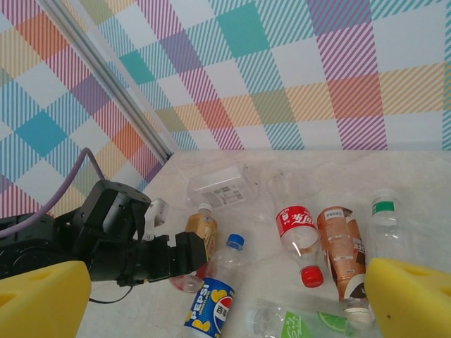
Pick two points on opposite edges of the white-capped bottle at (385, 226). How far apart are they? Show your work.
Physical size ≈ 5.2 cm
Edge pixels: (367, 228), (405, 224)
Size in pixels = sqrt((405 - 367)^2 + (228 - 224)^2) = 38 px
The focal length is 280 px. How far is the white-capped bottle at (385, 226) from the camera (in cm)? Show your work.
Distance = focal length * physical size / size in pixels = 280 * 5.2 / 38 = 38.3 cm
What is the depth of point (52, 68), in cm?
70.8
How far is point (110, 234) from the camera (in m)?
0.32
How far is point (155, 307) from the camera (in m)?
0.52
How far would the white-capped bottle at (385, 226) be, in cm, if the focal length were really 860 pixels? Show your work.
Distance = focal length * physical size / size in pixels = 860 * 5.2 / 38 = 117.7 cm
